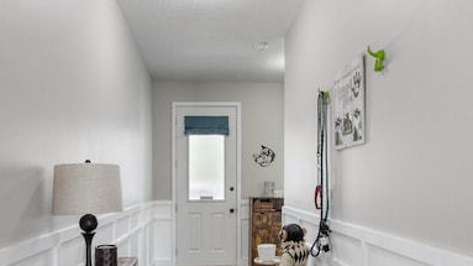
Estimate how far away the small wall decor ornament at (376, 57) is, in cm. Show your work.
Edges: (377, 49), (377, 72)
True span ≈ 9.9 cm
Span in the image = 72 - 49 = 23 px
Focal length ≈ 390 px
Depth = focal length · true span / span in the image = 390 · 9.9 / 23 = 167.9 cm
